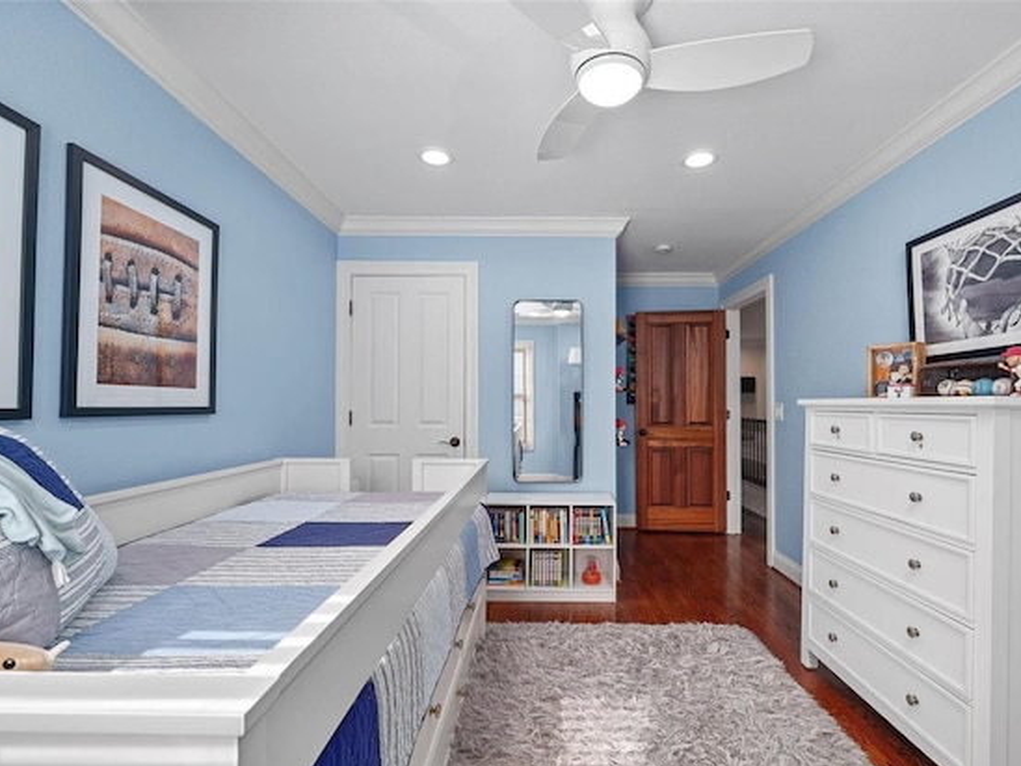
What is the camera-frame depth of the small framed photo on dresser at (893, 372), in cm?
205.3
